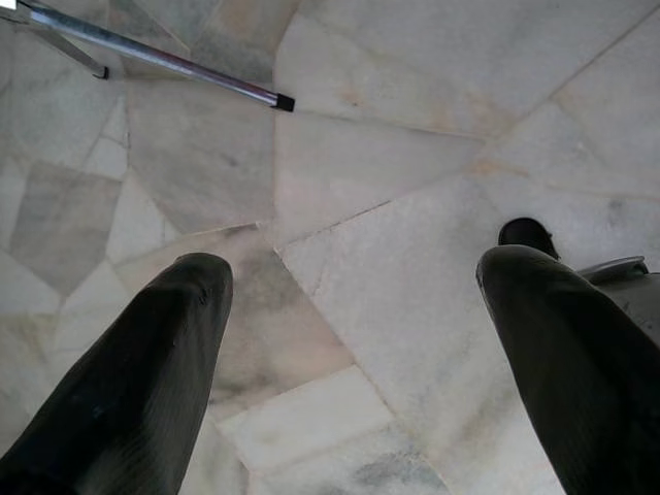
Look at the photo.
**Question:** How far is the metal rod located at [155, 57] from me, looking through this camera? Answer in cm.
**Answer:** ~54.2 cm

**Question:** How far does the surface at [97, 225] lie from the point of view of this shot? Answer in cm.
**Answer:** ~83.1 cm

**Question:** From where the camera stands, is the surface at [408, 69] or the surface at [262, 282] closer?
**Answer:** the surface at [408, 69]

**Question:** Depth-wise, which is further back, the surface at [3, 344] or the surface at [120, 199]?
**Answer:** the surface at [3, 344]

